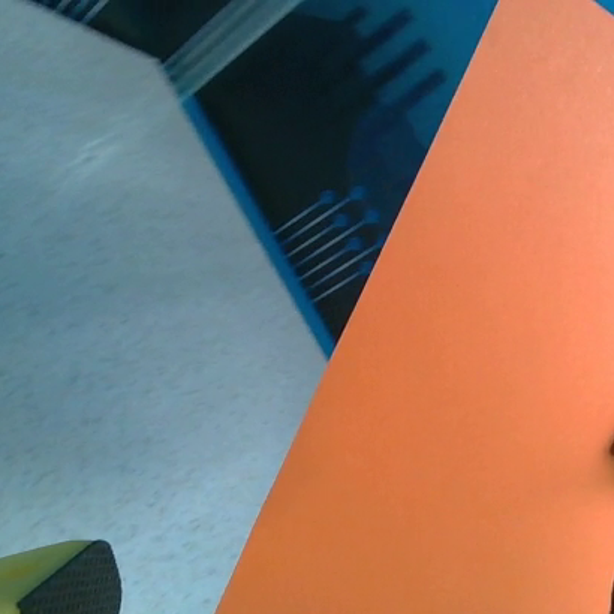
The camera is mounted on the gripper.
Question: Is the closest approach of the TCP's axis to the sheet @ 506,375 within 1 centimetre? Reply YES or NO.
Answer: NO

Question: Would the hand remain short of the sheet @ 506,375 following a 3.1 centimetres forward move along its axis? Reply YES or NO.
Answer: YES

